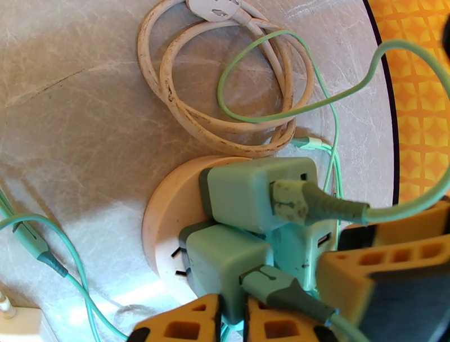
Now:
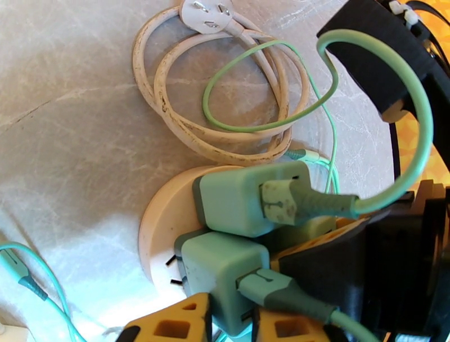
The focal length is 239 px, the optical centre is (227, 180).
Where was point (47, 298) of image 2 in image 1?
[67, 274]
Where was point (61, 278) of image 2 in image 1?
[82, 253]
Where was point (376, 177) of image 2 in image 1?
[378, 168]
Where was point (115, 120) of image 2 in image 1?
[149, 94]
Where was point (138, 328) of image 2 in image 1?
on the gripper
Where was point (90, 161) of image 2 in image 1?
[122, 132]
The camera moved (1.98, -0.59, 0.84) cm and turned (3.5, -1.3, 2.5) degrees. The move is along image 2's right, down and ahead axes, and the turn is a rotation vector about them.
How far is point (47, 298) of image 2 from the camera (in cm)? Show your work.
In image 1: (67, 274)
Lens distortion: too large to triangulate
Depth ≈ 9.2 cm
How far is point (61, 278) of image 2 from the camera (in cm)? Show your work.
In image 1: (82, 253)
Lens distortion: too large to triangulate
Depth ≈ 10.4 cm
